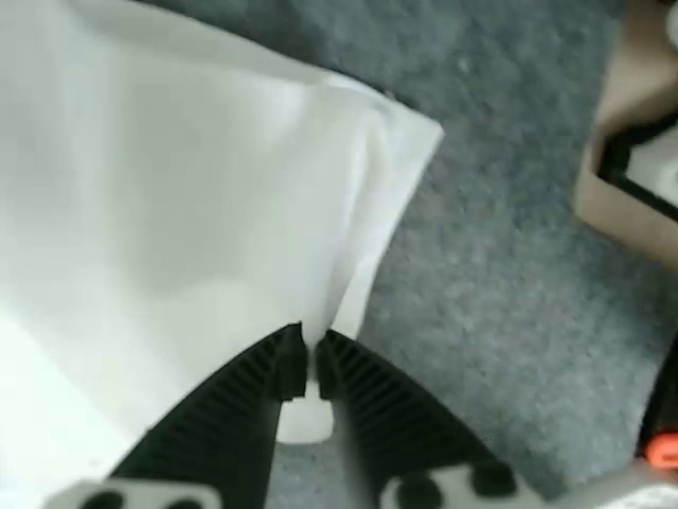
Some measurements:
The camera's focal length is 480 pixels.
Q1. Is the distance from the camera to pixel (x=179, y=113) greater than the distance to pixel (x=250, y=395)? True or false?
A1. true

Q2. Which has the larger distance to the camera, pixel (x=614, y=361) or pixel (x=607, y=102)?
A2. pixel (x=614, y=361)

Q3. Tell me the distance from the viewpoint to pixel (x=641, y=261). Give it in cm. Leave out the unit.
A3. 16.4

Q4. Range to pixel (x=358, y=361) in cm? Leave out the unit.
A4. 13.4

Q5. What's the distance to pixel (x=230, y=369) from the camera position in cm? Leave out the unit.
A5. 12.6

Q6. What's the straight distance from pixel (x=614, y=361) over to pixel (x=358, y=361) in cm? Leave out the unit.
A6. 12.6

